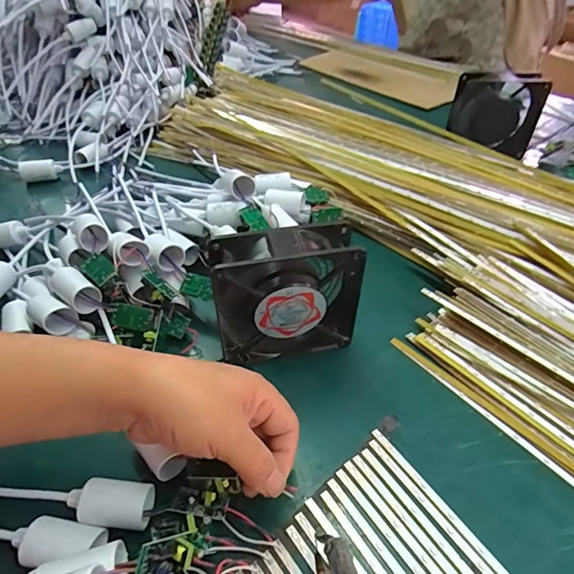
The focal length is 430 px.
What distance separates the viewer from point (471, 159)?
60.7 centimetres

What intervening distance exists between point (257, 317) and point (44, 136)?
1.989 ft

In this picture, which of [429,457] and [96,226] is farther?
[96,226]

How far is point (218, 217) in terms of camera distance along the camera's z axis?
453 mm

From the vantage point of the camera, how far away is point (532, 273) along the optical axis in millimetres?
434

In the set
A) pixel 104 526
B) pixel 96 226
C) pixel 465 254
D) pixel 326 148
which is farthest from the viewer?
pixel 326 148

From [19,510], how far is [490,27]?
119.7 centimetres

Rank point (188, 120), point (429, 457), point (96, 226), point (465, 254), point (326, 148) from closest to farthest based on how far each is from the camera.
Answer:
1. point (429, 457)
2. point (96, 226)
3. point (465, 254)
4. point (326, 148)
5. point (188, 120)

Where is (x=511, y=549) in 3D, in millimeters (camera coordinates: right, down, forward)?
(148, 174, 283)

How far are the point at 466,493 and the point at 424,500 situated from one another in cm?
3.3

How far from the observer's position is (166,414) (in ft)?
0.80

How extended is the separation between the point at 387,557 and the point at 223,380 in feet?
0.52

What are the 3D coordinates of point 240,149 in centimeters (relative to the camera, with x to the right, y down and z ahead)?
(-6.9, -20.3, 63.1)

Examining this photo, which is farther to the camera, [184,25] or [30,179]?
[184,25]

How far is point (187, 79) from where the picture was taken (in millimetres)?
814

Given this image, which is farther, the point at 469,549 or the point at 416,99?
the point at 416,99

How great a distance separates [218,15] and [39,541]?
96.7 cm

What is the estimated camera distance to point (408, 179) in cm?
53.2

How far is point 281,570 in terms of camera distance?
27.3cm

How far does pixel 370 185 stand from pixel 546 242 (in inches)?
7.96

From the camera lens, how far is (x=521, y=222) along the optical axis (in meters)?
0.46

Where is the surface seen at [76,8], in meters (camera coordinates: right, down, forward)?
(-0.348, -0.460, 0.709)

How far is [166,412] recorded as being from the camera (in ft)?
0.80
